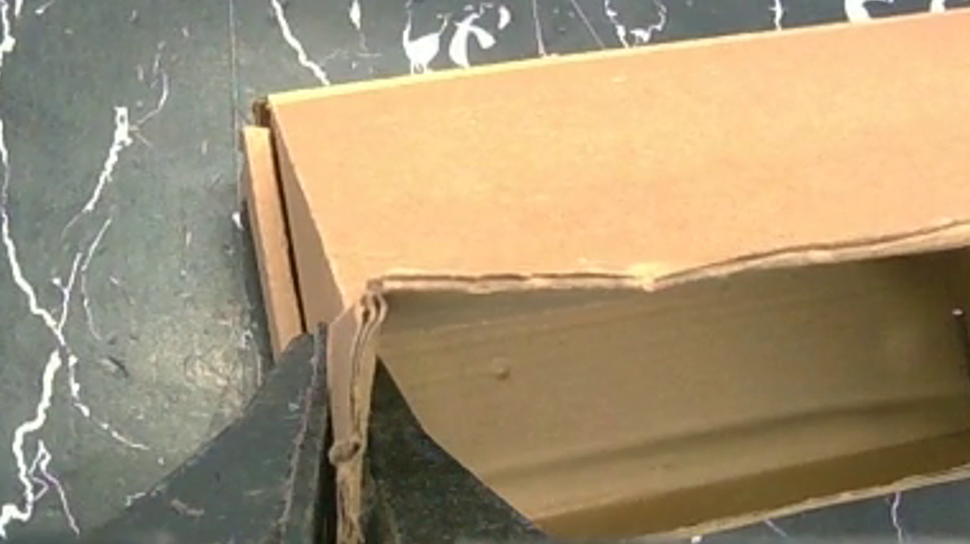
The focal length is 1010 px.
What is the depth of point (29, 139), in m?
0.241
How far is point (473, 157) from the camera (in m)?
0.164
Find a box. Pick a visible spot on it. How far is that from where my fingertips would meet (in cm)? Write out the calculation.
Where the fingertips would meet: at (339, 377), depth ~ 14.9 cm
Box: at (723, 307), depth ~ 23.8 cm
Ahead = object depth - fingertip depth = 23.8 - 14.9 = 8.9 cm
Right of the fingertips ~ 9.0 cm
Down from the fingertips ~ -0.5 cm
Distance = sqrt(ahead**2 + right**2 + down**2) = sqrt(8.9**2 + 9.0**2 + (-0.5)**2) = 12.7 cm
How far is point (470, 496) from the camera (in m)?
0.090
